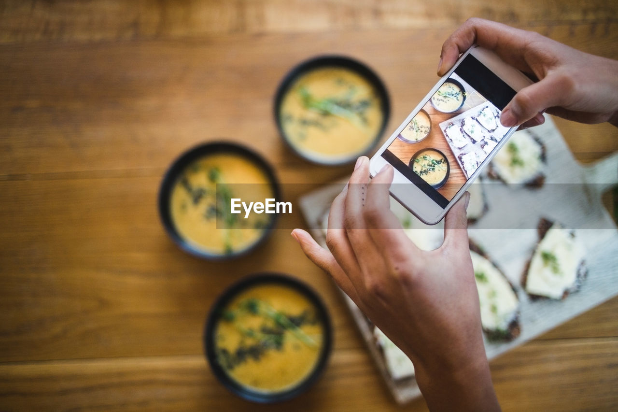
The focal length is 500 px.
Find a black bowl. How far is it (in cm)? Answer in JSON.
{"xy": [217, 316], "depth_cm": 49.8}
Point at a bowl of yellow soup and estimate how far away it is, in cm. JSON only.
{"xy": [268, 337], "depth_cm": 50.3}
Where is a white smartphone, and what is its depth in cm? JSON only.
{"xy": [450, 134], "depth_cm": 39.8}
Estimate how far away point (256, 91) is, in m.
0.54
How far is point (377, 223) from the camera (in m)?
0.34
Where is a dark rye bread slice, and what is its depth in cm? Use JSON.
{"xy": [515, 320], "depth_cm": 50.2}
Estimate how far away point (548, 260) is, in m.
0.51
